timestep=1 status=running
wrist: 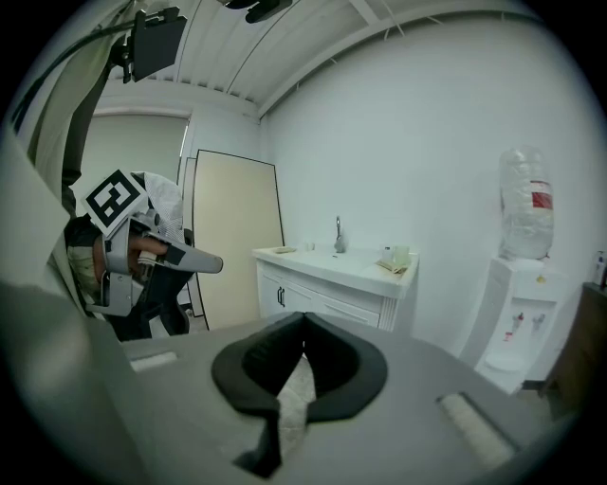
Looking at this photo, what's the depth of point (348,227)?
38.8 inches

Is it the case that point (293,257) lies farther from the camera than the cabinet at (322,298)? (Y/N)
Y

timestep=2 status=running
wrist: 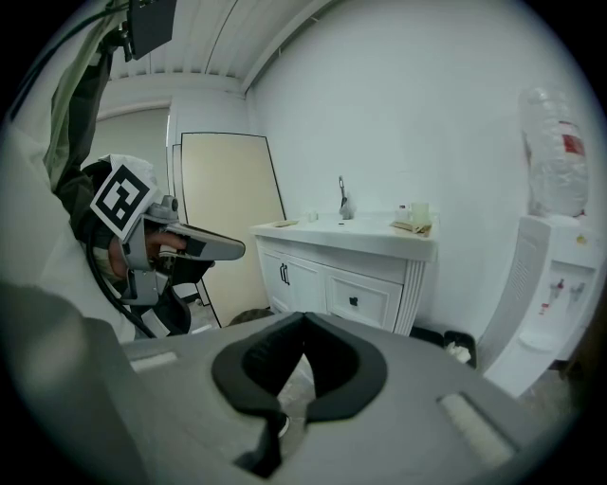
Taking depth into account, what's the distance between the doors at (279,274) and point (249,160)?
44.2 inches

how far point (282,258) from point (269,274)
10.0 inches

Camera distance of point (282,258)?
29.2 inches

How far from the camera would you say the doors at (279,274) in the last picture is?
32.1 inches

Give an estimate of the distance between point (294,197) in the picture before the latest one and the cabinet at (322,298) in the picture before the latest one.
41.3 inches

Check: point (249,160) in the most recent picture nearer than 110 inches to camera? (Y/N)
Y

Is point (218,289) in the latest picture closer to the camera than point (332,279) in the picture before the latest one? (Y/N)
N

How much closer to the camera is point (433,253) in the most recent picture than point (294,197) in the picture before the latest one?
45.4 inches

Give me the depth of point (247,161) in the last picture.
47.4 inches

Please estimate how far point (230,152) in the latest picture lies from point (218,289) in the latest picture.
47.1 inches

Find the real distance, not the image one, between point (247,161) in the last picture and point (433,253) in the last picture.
58.7 inches

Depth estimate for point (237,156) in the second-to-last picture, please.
50.1 inches

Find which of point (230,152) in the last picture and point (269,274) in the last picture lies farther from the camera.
point (230,152) in the last picture

